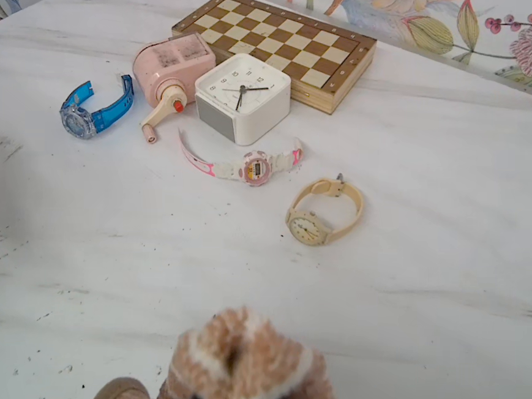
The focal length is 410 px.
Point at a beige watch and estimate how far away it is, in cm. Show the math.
Pixel: (311, 232)
Edges: (303, 190), (346, 233)
Span in the image = √((346 - 303)² + (233 - 190)²) = 61 px
Real span ≈ 5.5 cm
Depth = focal length · real span / span in the image = 410 · 5.5 / 61 = 37.0 cm
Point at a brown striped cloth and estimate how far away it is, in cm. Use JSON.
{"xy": [238, 365], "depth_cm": 8.3}
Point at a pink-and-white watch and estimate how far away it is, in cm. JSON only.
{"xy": [259, 166], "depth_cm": 39.6}
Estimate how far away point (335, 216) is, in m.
0.379
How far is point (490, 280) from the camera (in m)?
0.331
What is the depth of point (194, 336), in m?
0.089
